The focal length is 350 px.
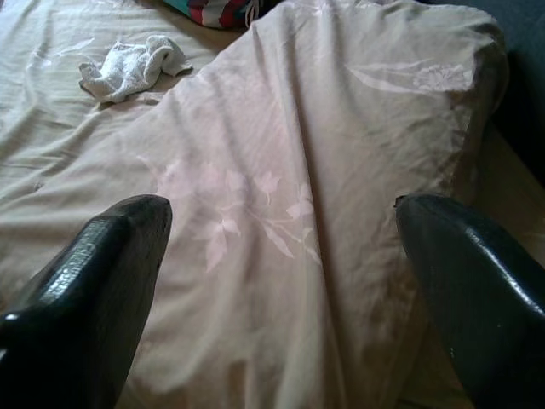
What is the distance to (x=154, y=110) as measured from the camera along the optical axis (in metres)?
0.34

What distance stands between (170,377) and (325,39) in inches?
14.07

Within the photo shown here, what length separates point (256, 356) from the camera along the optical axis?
0.17m

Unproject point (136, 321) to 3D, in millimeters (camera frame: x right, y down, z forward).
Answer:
(-31, 27, 78)

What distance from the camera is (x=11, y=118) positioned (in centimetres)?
47.3

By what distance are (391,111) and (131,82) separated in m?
0.39

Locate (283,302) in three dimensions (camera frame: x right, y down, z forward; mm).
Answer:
(5, 55, 188)

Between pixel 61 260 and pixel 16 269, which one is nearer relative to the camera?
pixel 61 260

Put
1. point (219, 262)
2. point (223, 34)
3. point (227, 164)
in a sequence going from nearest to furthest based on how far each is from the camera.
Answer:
1. point (219, 262)
2. point (227, 164)
3. point (223, 34)

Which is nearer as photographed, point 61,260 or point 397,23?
point 61,260

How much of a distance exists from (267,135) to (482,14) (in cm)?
30.9

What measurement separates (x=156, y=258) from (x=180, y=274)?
0.12 m

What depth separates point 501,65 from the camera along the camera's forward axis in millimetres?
362

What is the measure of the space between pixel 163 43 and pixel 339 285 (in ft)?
1.60

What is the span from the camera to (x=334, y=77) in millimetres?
333

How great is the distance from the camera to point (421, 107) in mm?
294

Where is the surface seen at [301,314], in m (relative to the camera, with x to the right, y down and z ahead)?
(0.015, 0.060, 0.181)

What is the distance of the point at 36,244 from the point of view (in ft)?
0.78

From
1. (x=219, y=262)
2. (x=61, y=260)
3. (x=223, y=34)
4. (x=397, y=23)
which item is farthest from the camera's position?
(x=223, y=34)

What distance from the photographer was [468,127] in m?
0.29

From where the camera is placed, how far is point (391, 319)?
194 millimetres

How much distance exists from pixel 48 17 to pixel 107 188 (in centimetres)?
58.9

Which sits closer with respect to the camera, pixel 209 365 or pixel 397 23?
pixel 209 365
